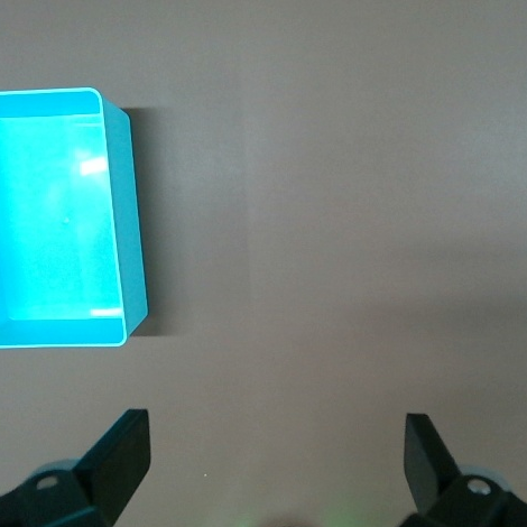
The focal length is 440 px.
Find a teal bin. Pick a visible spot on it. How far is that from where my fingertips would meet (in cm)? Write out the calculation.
Where the fingertips would meet: at (277, 438), depth ~ 16.4 cm
Teal bin: at (44, 251), depth ~ 64.7 cm
Forward = object depth - fingertip depth = 64.7 - 16.4 = 48.3 cm
Right of the fingertips ~ -38.1 cm
Down from the fingertips ~ -9.6 cm
Straight-line distance = sqrt(forward**2 + right**2 + down**2) = sqrt(48.3**2 + (-38.1)**2 + (-9.6)**2) = 62.3 cm
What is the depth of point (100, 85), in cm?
60.2
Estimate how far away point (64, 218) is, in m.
0.637
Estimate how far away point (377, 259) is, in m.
0.637
